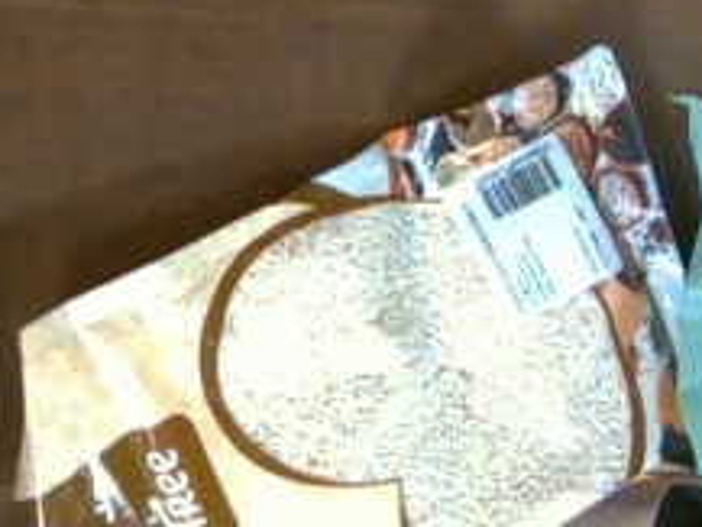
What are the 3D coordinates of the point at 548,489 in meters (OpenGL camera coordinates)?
(0.060, -0.071, -0.358)

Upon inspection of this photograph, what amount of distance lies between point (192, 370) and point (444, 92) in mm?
123

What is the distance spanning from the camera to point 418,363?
34.5 cm

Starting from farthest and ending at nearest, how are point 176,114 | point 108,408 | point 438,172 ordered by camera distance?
point 438,172, point 176,114, point 108,408

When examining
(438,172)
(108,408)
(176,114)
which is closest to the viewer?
(108,408)

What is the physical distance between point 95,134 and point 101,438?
92 millimetres

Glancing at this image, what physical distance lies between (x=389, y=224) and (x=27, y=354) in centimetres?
12.0

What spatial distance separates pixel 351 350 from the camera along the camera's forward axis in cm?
33.5

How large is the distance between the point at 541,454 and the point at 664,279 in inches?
2.67

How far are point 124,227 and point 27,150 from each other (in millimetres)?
39

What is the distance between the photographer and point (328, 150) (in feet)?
1.121

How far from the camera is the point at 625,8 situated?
1.220ft

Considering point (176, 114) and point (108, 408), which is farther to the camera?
point (176, 114)

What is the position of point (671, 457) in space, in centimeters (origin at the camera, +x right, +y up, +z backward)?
(10.0, -6.2, -37.1)

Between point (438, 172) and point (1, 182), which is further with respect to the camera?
point (438, 172)

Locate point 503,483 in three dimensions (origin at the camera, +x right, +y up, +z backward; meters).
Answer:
(0.045, -0.069, -0.354)

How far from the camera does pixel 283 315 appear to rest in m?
0.325

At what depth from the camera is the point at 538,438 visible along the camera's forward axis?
0.357 meters

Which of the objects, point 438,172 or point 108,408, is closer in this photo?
point 108,408

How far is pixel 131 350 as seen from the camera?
0.304 metres

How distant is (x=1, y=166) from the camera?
1.004 feet

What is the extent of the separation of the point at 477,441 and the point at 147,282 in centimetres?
11.9

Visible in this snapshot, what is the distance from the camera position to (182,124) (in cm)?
32.4
